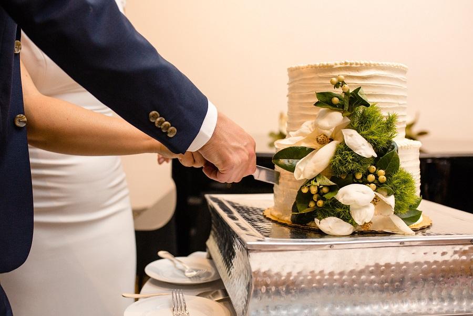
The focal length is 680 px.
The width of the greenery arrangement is 213 mm.
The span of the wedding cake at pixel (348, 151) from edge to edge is 232 mm.
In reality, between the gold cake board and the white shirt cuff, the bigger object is the gold cake board.
